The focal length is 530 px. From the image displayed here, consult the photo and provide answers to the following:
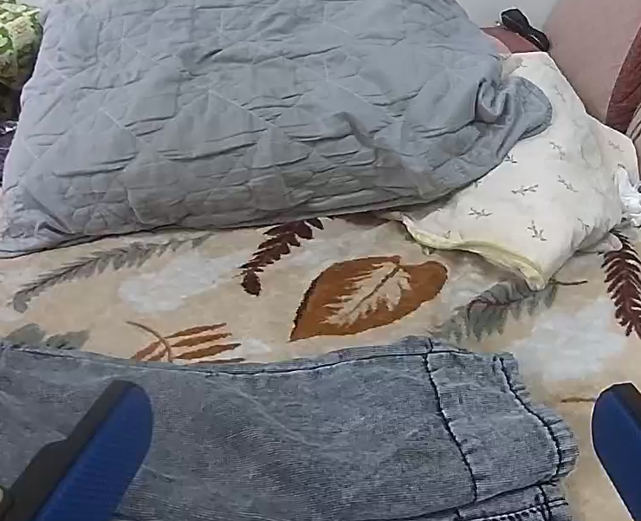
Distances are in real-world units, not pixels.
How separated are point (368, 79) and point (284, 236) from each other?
7.57 inches

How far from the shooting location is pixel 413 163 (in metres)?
0.53

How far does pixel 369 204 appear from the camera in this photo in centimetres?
58.4

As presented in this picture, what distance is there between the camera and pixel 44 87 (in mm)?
592

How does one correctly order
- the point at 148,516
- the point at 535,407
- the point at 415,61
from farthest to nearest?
1. the point at 415,61
2. the point at 535,407
3. the point at 148,516

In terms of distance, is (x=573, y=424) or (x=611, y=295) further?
(x=611, y=295)

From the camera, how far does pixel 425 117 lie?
0.52 m

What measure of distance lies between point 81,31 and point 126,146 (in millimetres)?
230

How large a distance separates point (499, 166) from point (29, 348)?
48.5 centimetres

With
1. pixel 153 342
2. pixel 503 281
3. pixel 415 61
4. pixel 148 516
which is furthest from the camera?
pixel 415 61

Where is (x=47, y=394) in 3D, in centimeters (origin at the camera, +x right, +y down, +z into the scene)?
(-19.0, 9.4, 32.7)

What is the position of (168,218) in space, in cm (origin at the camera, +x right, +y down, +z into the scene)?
(-16.7, -4.5, 56.7)

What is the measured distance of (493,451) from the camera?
258 millimetres

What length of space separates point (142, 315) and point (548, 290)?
365mm

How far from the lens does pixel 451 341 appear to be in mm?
381

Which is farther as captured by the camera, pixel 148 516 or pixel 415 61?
pixel 415 61

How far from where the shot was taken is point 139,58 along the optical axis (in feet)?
1.95

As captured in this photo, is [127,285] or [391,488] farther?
[127,285]

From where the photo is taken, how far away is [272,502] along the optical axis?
254 millimetres

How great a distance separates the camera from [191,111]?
0.55 meters

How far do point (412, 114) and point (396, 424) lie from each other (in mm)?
344

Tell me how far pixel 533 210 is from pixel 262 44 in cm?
36.5

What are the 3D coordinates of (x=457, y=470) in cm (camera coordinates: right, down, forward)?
(6.8, 10.9, 25.2)
